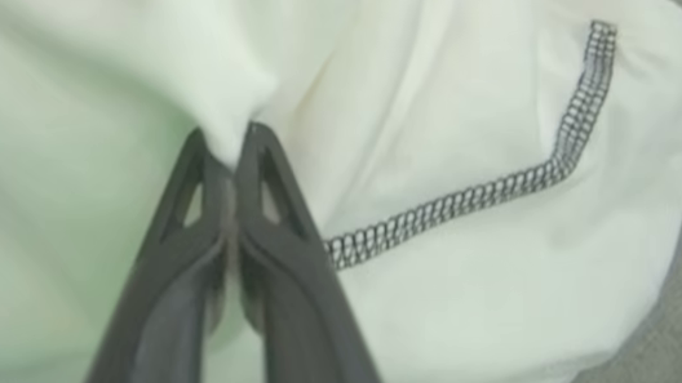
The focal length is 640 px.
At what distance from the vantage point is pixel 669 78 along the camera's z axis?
19.4 cm

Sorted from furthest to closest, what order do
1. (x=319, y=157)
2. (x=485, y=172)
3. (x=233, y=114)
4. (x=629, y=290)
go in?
(x=629, y=290), (x=485, y=172), (x=319, y=157), (x=233, y=114)

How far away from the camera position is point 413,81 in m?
0.15

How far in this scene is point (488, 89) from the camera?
0.16 m

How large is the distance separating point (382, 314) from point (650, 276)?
82 mm

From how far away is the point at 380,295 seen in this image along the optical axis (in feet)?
0.49

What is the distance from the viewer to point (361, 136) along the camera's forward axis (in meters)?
0.13

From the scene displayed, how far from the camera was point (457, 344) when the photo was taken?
0.516ft

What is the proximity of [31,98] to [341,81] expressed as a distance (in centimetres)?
6.1

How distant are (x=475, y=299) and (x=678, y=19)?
10.7 cm

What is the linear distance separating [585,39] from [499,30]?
41 mm

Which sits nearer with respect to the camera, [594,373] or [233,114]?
[233,114]

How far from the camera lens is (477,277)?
6.41 inches

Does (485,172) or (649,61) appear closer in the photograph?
(485,172)

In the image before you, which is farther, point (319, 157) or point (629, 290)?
point (629, 290)

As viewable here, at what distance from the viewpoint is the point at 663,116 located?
0.19m

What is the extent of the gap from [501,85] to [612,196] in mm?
51

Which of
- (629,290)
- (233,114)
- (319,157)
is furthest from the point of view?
(629,290)

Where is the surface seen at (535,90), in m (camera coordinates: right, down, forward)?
(0.046, -0.025, 0.163)

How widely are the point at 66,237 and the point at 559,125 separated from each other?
12.4 centimetres

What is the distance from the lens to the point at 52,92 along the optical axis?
0.323ft

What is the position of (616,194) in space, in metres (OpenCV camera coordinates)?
(0.072, 0.000, 0.187)

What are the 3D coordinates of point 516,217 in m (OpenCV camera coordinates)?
(0.042, 0.005, 0.170)
